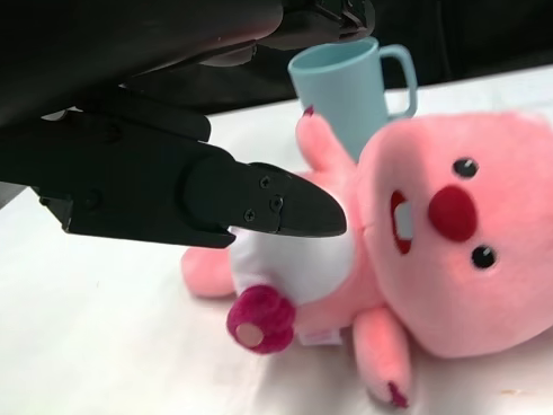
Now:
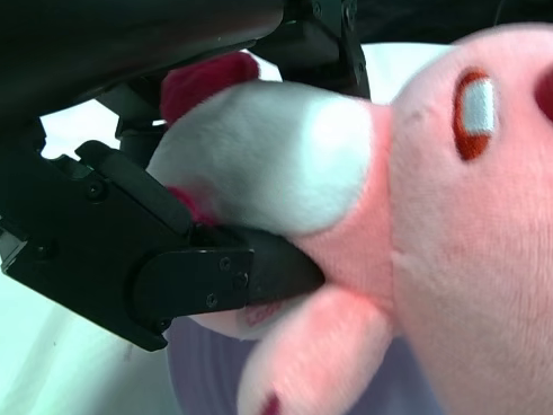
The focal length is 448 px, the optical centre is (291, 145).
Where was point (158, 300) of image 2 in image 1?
on the gripper
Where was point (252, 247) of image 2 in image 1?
on the gripper
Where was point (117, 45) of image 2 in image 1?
on the gripper
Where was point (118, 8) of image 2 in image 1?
on the gripper
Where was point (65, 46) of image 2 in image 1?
on the gripper
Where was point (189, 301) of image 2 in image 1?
on the gripper
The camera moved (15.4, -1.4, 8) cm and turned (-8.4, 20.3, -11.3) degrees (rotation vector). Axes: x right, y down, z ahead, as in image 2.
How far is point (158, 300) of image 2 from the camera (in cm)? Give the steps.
Same point in image 1: it moves with the camera, so can't triangulate
Depth by eye ~ 8.6 cm
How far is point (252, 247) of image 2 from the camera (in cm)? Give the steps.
Same point in image 1: it moves with the camera, so can't triangulate
Depth by eye ~ 9.8 cm
